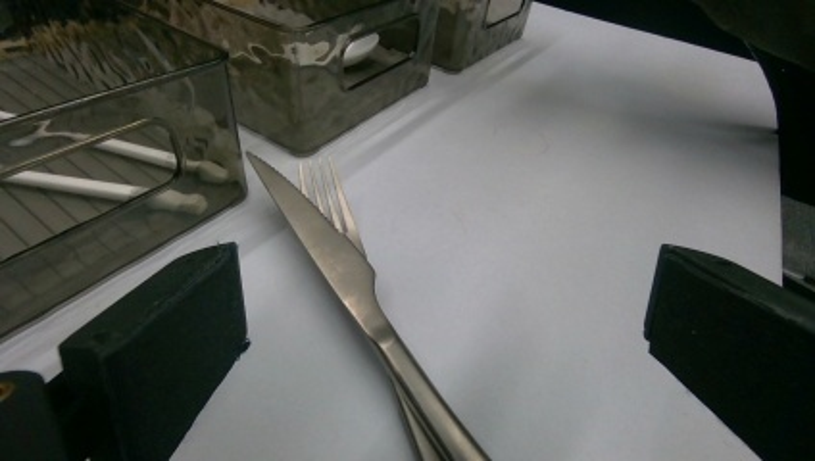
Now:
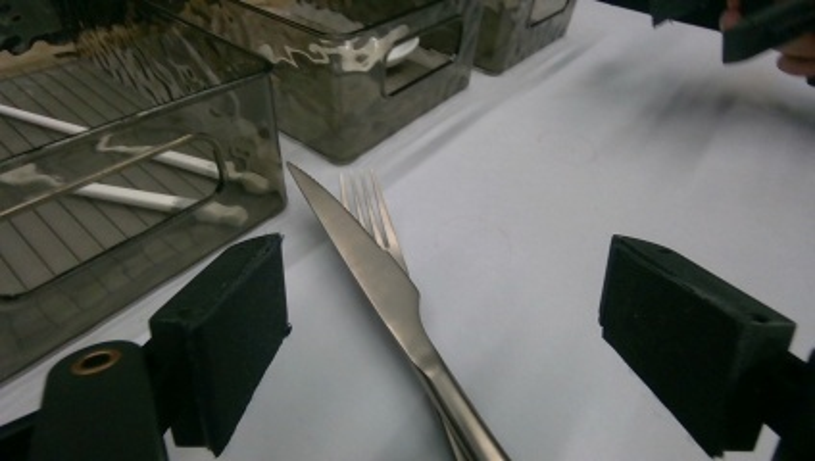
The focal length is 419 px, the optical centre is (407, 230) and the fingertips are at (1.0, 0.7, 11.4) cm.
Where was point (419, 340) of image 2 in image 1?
[373, 315]
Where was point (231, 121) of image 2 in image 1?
[187, 111]
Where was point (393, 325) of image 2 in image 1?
[349, 302]
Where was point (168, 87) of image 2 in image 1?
[125, 80]
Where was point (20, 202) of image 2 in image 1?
out of view
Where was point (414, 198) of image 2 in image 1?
[373, 187]
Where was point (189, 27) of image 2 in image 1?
[144, 18]
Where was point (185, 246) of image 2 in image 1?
[142, 233]
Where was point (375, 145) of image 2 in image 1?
[336, 137]
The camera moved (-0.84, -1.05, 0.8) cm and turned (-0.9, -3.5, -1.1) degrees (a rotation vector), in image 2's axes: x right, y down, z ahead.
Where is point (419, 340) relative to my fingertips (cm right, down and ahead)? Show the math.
In image 1: (373, 315)
Lens distortion: small
Corrected for the turn = (373, 315) rotated by (0.9, 3.5, 1.1) degrees = (397, 307)
Shift in y = 307 − 340 = -33 px
Pixels from centre = 307 − 230 = 77 px
Depth = (focal length × move down − pixels from centre × move ahead) / shift = (419 × (-1.05) − 77 × 0.8) / (-33) = (-439.95 − 61.6) / (-33) = -501.55 / (-33) = 15.2 cm
Right of the camera = (x − centre x) × depth / focal length = (419 − 407) × 15.2 / 419 = 0.4 cm
Down from the camera = (y − centre y) × depth / focal length = (340 − 230) × 15.2 / 419 = 4.0 cm
From the fingertips = (right, down, depth) − fingertips = (0.4, 4.0, 15.2) − (1.0, 0.7, 11.4) = (-0.6, 3.3, 3.8) cm
Would closing now pinch that exact spot? no
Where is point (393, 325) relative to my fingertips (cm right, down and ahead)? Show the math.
In image 1: (349, 302)
Lens distortion: small
Corrected for the turn = (349, 302) rotated by (0.9, 3.5, 1.1) degrees = (374, 294)
Shift in y = 294 − 325 = -31 px
Pixels from centre = 294 − 230 = 64 px
Depth = (focal length × move down − pixels from centre × move ahead) / shift = (419 × (-1.05) − 64 × 0.8) / (-31) = (-439.95 − 51.2) / (-31) = -491.15 / (-31) = 15.8 cm
Right of the camera = (x − centre x) × depth / focal length = (393 − 407) × 15.8 / 419 = -0.5 cm
Down from the camera = (y − centre y) × depth / focal length = (325 − 230) × 15.8 / 419 = 3.6 cm
From the fingertips = (right, down, depth) − fingertips = (-0.5, 3.6, 15.8) − (1.0, 0.7, 11.4) = (-1.5, 2.9, 4.4) cm
Would closing now pinch that exact spot? no
